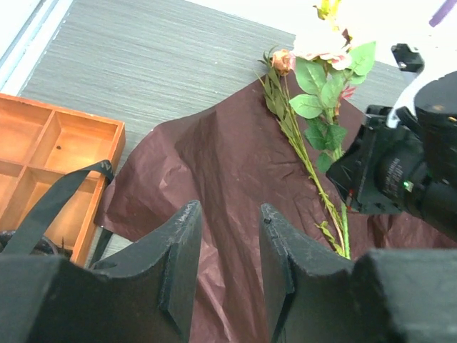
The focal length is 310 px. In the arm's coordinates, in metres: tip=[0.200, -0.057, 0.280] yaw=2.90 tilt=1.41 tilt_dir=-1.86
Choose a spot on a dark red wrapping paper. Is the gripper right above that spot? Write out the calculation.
Dark red wrapping paper: at (215, 157)
Going straight down, the gripper lands at: (171, 294)
Offset right in the image ≈ 0.044 m
Offset up in the image ≈ 0.193 m
Image right, in the arm's axes = (cos(yaw), sin(yaw)) = (cos(2.90), sin(2.90)) = (-0.971, 0.239)
Image up, in the arm's axes = (-sin(yaw), cos(yaw)) = (-0.239, -0.971)
Move = offset right · image right + offset up · image up = 0.044 · (-0.971, 0.239) + 0.193 · (-0.239, -0.971) = (-0.089, -0.177) m
New position = tip + move = (0.200, -0.057) + (-0.089, -0.177) = (0.111, -0.234) m
Length of the move = √((-0.089)² + (-0.177)²) = 0.198 m
Lined up (within 0.02 m)? 0.198 ≥ 0.02, so no
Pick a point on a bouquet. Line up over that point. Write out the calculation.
Bouquet: at (330, 62)
Going straight down, the gripper lands at: (171, 294)
Offset right in the image ≈ 0.141 m
Offset up in the image ≈ 0.233 m
Image right, in the arm's axes = (cos(yaw), sin(yaw)) = (cos(2.90), sin(2.90)) = (-0.971, 0.239)
Image up, in the arm's axes = (-sin(yaw), cos(yaw)) = (-0.239, -0.971)
Move = offset right · image right + offset up · image up = 0.141 · (-0.971, 0.239) + 0.233 · (-0.239, -0.971) = (-0.193, -0.193) m
New position = tip + move = (0.200, -0.057) + (-0.193, -0.193) = (0.007, -0.250) m
Length of the move = √((-0.193)² + (-0.193)²) = 0.273 m
Lined up to begin with (within 0.02 m)? 0.273 ≥ 0.02, so no
